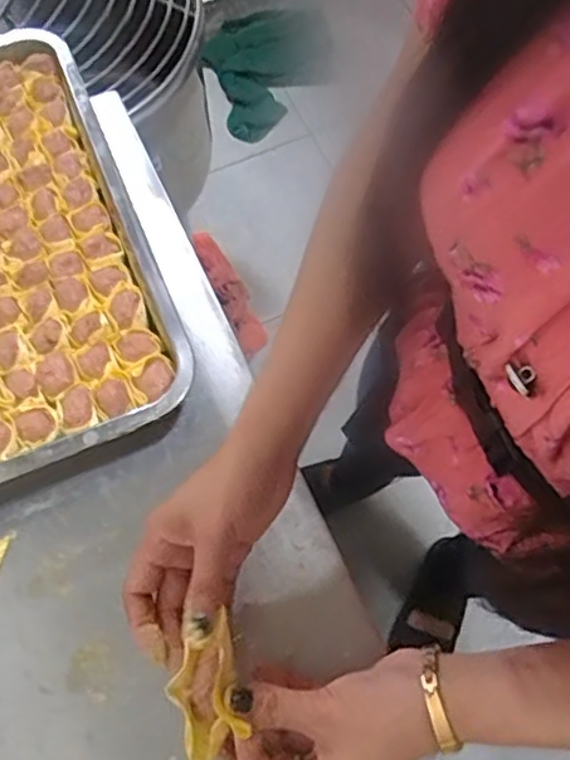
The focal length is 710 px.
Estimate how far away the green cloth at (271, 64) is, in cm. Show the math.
Opposite edges: (258, 11), (258, 142)
Real span ≈ 31.8 cm
Apparent span = 142 − 11 = 131 px
Depth = focal length × real span ÷ apparent span = 710 × 31.8 ÷ 131 = 172.4 cm
